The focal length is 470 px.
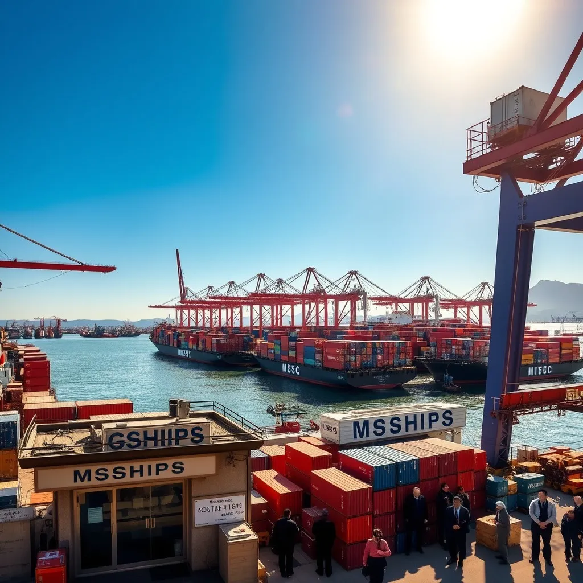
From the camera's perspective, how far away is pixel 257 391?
2079 inches

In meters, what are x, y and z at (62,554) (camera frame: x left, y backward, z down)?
(4.28, -8.74, 4.91)

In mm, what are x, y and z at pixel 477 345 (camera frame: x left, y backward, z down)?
(-22257, -56062, 6510)

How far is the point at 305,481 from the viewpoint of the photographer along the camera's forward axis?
520 inches

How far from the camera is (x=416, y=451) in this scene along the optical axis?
13.5m

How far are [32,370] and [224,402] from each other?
735 inches

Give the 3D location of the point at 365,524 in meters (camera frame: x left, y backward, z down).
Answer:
(-1.78, -11.23, 5.58)

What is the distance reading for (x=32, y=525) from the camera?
32.1ft

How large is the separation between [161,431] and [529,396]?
14856mm

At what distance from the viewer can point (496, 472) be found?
696 inches

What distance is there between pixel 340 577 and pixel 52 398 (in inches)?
695

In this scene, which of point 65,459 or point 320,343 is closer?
point 65,459

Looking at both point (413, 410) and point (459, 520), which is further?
point (413, 410)

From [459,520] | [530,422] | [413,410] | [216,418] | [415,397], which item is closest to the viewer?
[459,520]

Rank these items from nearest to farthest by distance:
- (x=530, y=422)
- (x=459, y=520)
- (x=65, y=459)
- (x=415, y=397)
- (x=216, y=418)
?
(x=65, y=459)
(x=459, y=520)
(x=216, y=418)
(x=530, y=422)
(x=415, y=397)

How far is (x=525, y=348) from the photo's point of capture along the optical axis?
5650 centimetres

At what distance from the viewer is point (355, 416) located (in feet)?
52.9

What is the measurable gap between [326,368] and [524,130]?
127ft

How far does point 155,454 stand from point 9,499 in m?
3.57

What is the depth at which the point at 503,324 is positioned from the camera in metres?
19.3

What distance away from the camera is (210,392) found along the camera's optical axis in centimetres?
5309

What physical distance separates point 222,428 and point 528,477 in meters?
10.0

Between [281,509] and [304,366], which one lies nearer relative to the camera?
[281,509]
